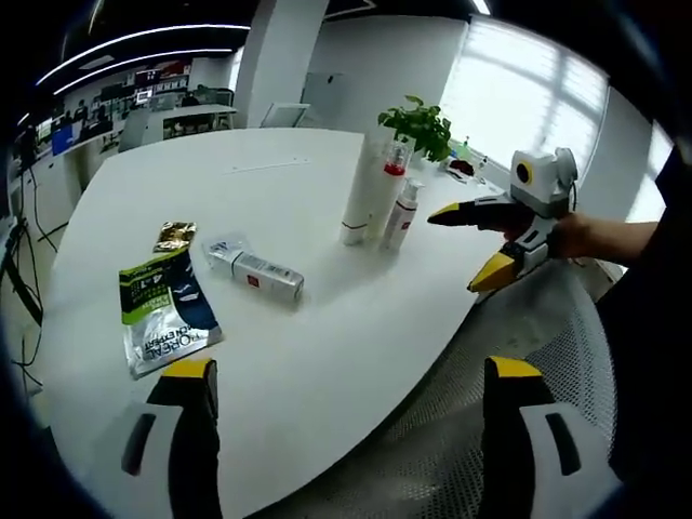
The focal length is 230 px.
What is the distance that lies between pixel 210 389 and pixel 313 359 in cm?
14.5

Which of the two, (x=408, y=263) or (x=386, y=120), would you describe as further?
(x=386, y=120)

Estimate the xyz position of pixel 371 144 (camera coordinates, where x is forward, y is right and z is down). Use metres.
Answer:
(0.267, 0.026, -0.147)

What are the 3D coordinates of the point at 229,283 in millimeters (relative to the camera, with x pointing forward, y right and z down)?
(250, -148, 30)

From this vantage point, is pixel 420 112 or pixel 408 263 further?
pixel 420 112

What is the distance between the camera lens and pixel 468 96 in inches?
70.67

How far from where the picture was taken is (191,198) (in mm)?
366

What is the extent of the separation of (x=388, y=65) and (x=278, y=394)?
330.8 centimetres

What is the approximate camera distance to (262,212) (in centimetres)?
38.5

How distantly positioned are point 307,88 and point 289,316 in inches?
159.70

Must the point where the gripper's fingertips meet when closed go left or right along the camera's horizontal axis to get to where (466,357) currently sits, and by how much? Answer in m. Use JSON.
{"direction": "right", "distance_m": 0.145}

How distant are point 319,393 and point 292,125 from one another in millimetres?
1648

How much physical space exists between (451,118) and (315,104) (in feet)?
7.109

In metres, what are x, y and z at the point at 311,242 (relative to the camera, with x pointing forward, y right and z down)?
(0.351, -0.061, -0.025)

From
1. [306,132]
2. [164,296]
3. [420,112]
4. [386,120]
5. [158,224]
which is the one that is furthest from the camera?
[306,132]

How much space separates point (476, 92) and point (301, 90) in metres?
2.236

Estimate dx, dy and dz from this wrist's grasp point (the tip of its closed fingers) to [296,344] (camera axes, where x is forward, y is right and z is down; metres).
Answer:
(0.093, -0.053, 0.037)

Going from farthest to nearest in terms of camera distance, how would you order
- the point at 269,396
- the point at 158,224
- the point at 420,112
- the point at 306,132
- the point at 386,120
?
the point at 306,132, the point at 386,120, the point at 420,112, the point at 158,224, the point at 269,396

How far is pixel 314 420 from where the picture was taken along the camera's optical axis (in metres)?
0.162

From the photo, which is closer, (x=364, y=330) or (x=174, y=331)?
(x=174, y=331)

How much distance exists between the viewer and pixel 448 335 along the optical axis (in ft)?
0.889

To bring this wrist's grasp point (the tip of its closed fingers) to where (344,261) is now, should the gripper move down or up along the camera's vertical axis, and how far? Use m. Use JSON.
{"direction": "up", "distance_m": 0.047}

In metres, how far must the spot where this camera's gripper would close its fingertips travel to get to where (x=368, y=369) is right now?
0.111

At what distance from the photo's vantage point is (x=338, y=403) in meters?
0.179

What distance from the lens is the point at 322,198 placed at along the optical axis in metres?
0.478

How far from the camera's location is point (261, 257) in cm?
29.8

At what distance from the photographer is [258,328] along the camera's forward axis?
219 millimetres
